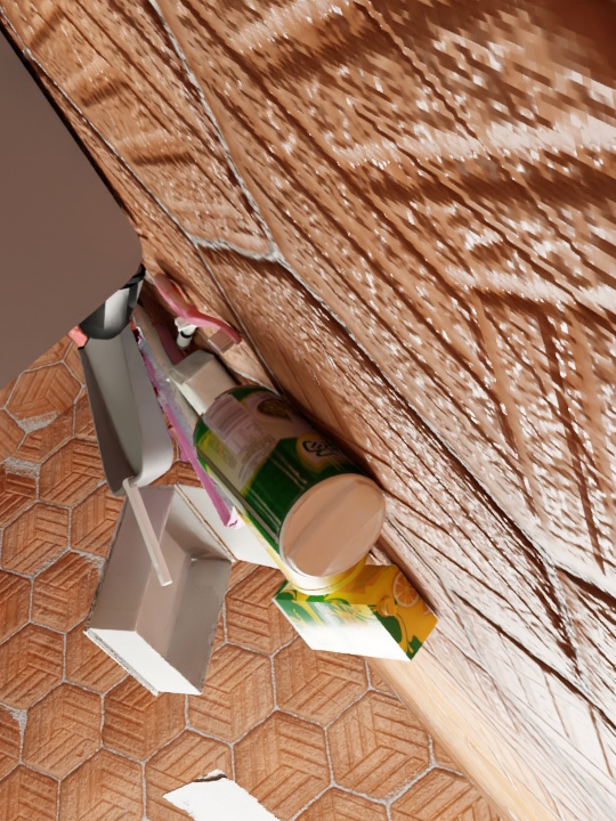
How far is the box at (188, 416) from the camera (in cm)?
93.4
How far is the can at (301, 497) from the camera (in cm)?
61.7
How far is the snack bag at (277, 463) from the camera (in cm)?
84.4
